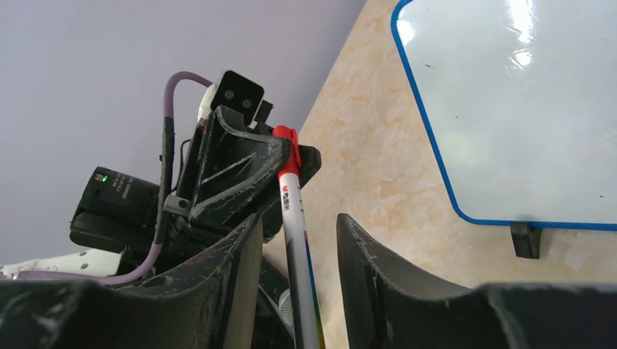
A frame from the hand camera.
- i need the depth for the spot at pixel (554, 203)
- 9.3 in
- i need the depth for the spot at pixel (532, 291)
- 1.3 in
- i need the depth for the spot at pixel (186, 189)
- 8.7 in
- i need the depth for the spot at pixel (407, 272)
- 3.1 in
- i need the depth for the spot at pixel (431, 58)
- 10.1 in
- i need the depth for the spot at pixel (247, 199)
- 7.2 in
